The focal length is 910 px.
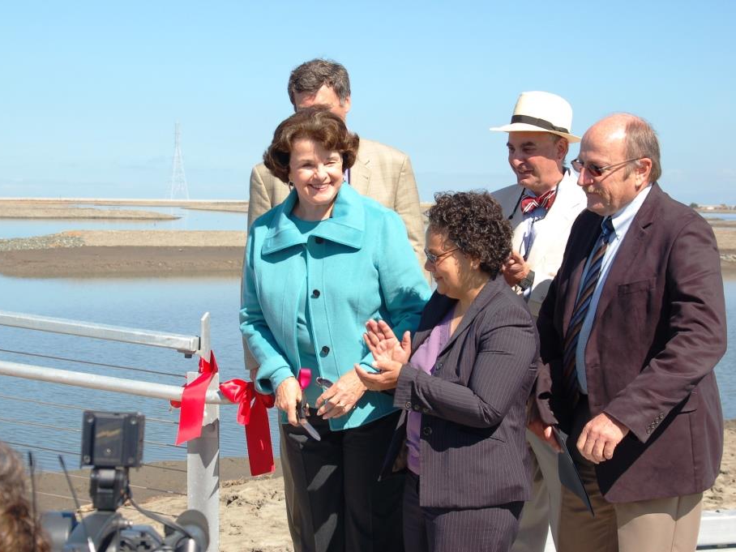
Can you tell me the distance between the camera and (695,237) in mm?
2595

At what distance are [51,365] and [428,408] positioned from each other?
7.04 meters

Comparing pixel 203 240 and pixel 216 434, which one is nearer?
pixel 216 434

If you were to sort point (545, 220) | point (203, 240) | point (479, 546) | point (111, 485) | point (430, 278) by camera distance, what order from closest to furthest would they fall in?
1. point (111, 485)
2. point (479, 546)
3. point (545, 220)
4. point (430, 278)
5. point (203, 240)

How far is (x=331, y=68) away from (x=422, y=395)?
61.1 inches

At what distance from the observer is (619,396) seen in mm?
2541

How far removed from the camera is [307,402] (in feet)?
9.90

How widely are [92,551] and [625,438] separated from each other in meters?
1.70

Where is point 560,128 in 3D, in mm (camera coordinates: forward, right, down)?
(3332, 703, -539)

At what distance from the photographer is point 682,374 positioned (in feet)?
8.15

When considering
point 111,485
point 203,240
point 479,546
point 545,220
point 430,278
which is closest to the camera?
point 111,485

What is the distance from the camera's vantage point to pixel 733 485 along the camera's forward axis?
611 centimetres

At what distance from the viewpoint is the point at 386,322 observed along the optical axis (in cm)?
302

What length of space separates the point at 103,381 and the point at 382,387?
1094 millimetres

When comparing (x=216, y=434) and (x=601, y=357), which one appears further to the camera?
(x=216, y=434)

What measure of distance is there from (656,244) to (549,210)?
72 centimetres

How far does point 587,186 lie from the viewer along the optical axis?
2.70 metres

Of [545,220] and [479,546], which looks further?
[545,220]

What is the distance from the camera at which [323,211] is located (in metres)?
3.08

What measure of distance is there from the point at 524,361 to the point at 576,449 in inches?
15.2

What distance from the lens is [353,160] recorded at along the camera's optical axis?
10.1ft

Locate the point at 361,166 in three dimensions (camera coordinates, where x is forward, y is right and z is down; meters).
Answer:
(3.70, -0.03, -0.44)

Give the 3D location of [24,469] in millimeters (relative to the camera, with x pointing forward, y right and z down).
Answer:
(1410, -535, 302)
